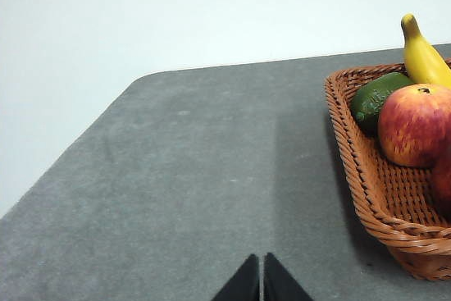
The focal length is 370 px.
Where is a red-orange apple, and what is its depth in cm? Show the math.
Location: (421, 120)
Edges: (420, 84), (420, 166)
Span in the image = 166 - 84 = 82 px
Real span ≈ 7.2 cm
Distance = focal length * real span / span in the image = 370 * 7.2 / 82 = 32.5 cm
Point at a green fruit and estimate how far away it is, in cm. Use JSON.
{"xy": [367, 101], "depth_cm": 37.4}
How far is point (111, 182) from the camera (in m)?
0.40
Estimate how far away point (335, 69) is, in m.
0.64
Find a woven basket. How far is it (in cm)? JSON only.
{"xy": [433, 248], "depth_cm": 20.1}
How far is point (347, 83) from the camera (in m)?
0.43
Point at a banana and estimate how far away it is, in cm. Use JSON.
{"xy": [425, 67], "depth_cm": 38.1}
